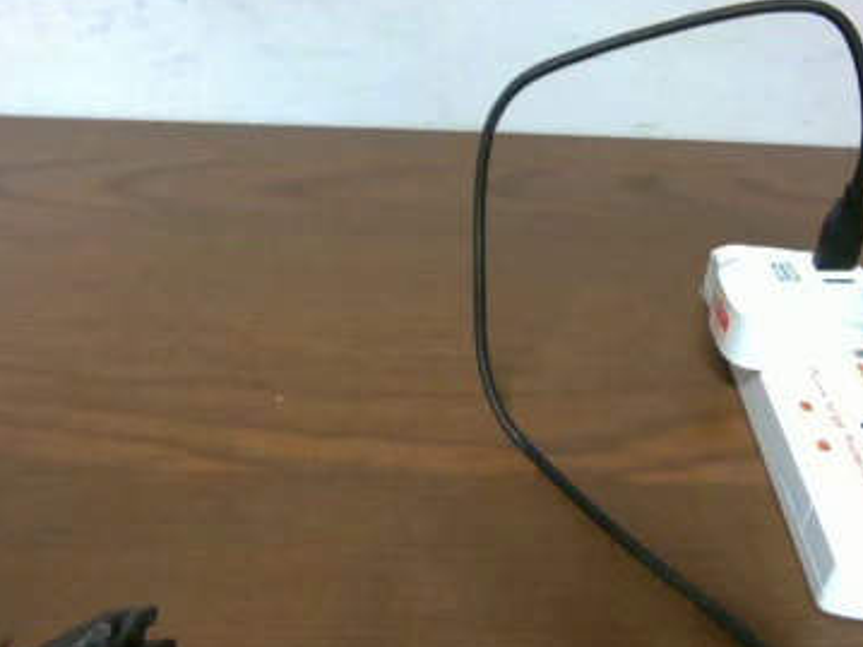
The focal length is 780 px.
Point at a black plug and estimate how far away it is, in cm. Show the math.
Position in the image: (840, 241)
Endpoints: (831, 271), (857, 188)
Size in the image = sqrt((857 - 831)^2 + (271 - 188)^2) = 87 px
True size: about 3.3 cm
Depth = focal length * true size / size in the image = 780 * 3.3 / 87 = 29.6 cm
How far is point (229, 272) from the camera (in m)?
0.41
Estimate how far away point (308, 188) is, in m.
0.49
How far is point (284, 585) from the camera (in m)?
0.25
